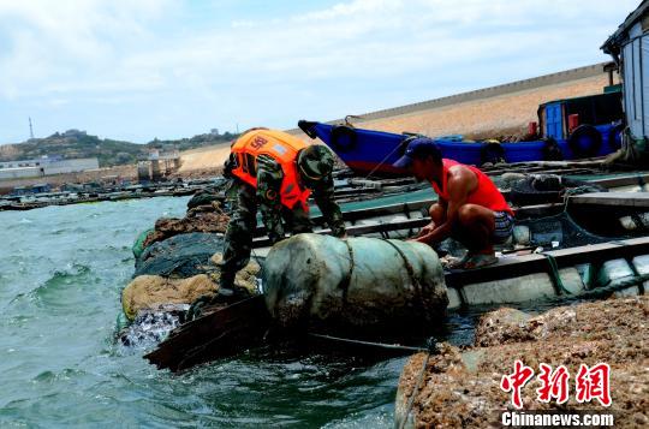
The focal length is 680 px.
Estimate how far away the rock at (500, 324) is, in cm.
411.7
